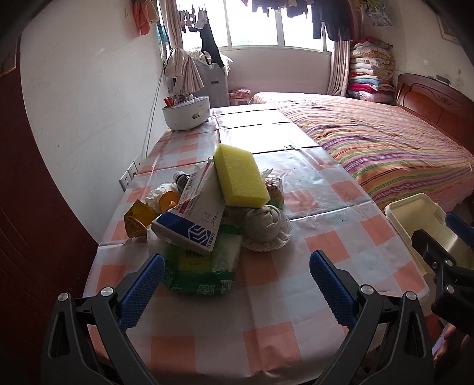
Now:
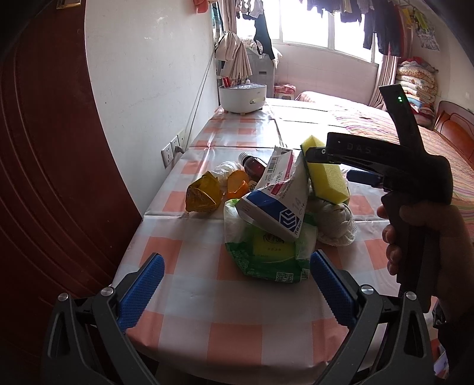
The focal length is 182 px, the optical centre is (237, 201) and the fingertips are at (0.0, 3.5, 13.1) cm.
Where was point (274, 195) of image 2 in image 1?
[181, 213]
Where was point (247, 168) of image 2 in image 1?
[178, 187]
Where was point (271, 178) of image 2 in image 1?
[188, 195]
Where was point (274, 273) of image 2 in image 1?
[196, 287]
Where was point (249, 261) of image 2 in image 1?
[173, 277]
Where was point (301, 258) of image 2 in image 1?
[218, 270]
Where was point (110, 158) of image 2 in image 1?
[63, 202]
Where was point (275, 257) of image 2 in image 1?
[196, 272]
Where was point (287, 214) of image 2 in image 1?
[196, 229]
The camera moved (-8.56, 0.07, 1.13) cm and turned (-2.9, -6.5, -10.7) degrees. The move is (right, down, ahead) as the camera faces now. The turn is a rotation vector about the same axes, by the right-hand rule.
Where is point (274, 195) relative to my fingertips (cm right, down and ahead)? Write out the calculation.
Match in image 1: (181, 213)
Lens distortion: small
With the camera's turn undone = (181, 213) rotated by (2.9, 6.5, 10.7) degrees = (202, 195)
Parallax in x = 202 − 274 = -72 px
Pixels from centre = 202 − 237 = -35 px
Depth = (focal length × move right − pixels from centre × move ahead) / parallax = (182 × (-8.56) − (-35) × 1.13) / (-72) = (-1557.92 − (-39.55)) / (-72) = -1518.37 / (-72) = 21.1 cm
Right of the camera = (x − centre x) × depth / focal length = (274 − 237) × 21.1 / 182 = 4.3 cm
Down from the camera = (y − centre y) × depth / focal length = (195 − 201) × 21.1 / 182 = -0.7 cm
From the fingertips = (right, down, depth) − fingertips = (4.3, -0.7, 21.1) − (0.0, 3.5, 13.1) = (4.3, -4.2, 8.0) cm
Would closing now pinch that exact spot? no
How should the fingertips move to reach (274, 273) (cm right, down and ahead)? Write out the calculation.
Match in image 1: (196, 287)
Lens distortion: too large to triangulate
Depth by eye ≈ 19.3 cm
Right of the camera ≈ 4.3 cm
Down from the camera ≈ 8.3 cm
From the fingertips = (right, down, depth) − fingertips = (4.3, 8.3, 19.3) − (0.0, 3.5, 13.1) = (4.3, 4.8, 6.2) cm
Would closing now pinch that exact spot? no
